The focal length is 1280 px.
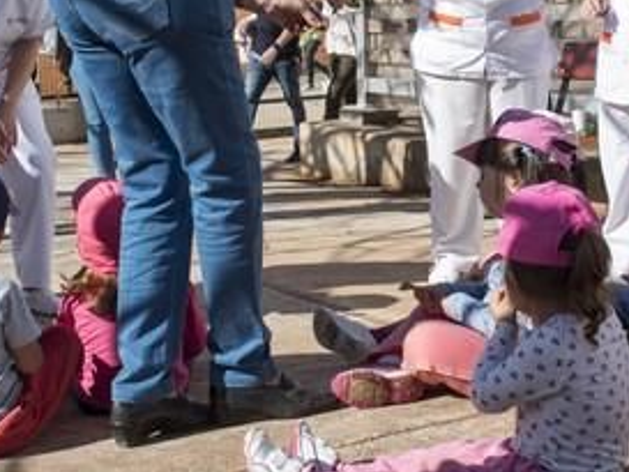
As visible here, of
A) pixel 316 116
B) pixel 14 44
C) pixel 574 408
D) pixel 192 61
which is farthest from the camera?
pixel 316 116

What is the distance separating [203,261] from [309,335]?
1.26 metres

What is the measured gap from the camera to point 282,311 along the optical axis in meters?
4.96

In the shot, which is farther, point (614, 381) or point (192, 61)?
point (192, 61)

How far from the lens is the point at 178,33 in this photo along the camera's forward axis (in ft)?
10.4

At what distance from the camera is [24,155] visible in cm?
453

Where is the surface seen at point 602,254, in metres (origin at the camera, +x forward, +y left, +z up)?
(2.72, -0.62, -0.04)

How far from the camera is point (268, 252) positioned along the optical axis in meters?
6.24

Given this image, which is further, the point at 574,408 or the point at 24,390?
the point at 24,390

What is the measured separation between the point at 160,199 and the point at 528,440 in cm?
118

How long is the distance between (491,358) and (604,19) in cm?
262

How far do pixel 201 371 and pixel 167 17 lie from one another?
1.40 meters

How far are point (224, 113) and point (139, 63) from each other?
249 millimetres

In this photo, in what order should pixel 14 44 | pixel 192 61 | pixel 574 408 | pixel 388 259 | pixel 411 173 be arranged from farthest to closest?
pixel 411 173, pixel 388 259, pixel 14 44, pixel 192 61, pixel 574 408

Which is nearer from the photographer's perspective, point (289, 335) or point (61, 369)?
point (61, 369)

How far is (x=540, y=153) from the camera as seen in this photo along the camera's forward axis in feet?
12.4

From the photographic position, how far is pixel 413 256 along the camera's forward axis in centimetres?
599

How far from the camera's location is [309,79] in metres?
17.7

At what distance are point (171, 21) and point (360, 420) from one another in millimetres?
1196

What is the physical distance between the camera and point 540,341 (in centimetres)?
271

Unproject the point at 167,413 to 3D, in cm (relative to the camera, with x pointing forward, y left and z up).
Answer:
(343, 38, -46)

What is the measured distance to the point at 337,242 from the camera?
21.1 ft

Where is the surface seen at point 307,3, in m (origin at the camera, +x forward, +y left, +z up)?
(3.72, 0.02, 0.68)
